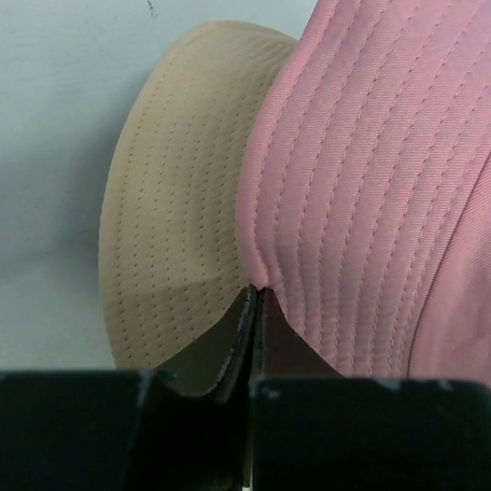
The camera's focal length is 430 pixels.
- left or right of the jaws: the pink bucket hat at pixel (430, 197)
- right
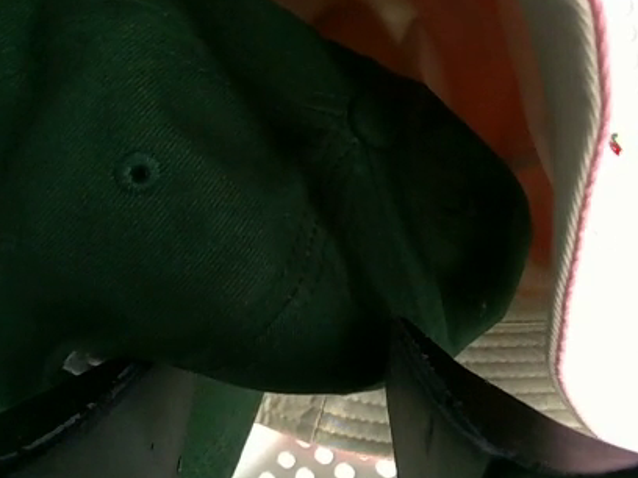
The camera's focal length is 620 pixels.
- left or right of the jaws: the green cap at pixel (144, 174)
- left
